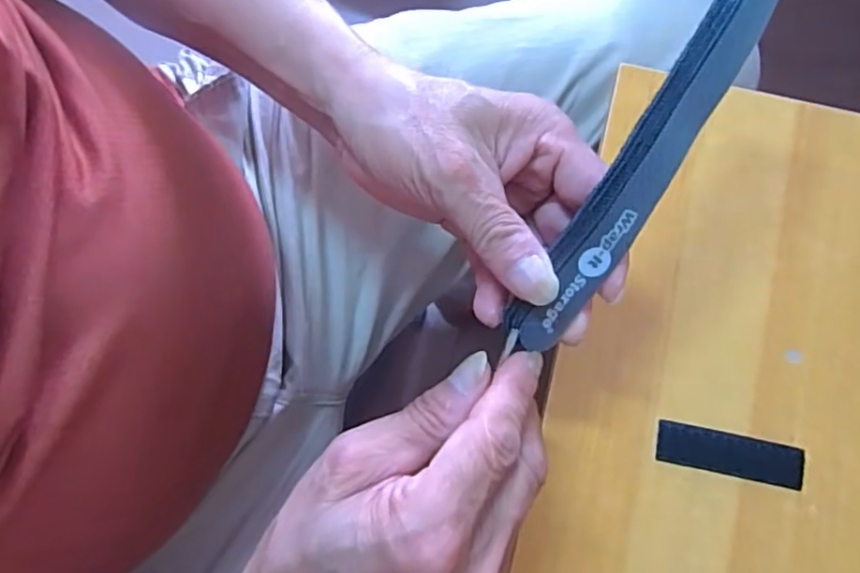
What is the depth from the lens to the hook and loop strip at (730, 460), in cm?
30.4
